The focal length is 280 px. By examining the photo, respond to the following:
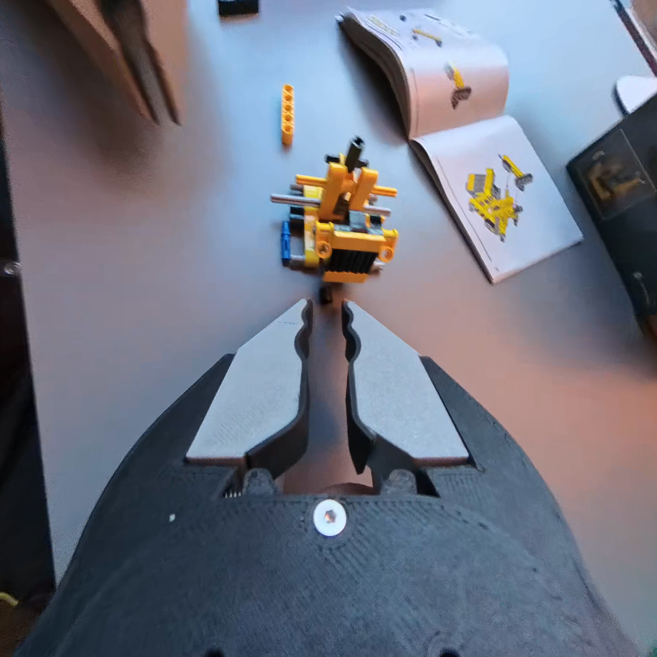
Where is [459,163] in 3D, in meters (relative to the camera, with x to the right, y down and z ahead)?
(0.096, -0.121, 0.201)

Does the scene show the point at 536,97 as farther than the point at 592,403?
Yes

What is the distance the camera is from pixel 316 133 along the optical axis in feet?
0.612

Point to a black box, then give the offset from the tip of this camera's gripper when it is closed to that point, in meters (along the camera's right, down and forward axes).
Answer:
(618, 192), offset (0.218, -0.088, 0.054)

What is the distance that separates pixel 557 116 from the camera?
25.0 centimetres

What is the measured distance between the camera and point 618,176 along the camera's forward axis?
205mm

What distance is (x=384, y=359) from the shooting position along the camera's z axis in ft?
0.308

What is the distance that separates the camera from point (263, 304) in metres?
0.151

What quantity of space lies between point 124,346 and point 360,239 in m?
0.123

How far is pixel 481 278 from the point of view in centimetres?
18.9

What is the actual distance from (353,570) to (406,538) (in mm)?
10

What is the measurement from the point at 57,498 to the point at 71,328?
72 mm

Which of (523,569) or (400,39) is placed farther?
(400,39)

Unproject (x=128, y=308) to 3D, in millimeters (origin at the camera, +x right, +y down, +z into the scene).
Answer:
(-99, -10, 136)

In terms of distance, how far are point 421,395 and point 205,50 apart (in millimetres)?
252

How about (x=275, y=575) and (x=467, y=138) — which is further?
(x=467, y=138)

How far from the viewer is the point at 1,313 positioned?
129 millimetres

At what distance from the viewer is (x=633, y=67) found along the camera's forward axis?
301mm
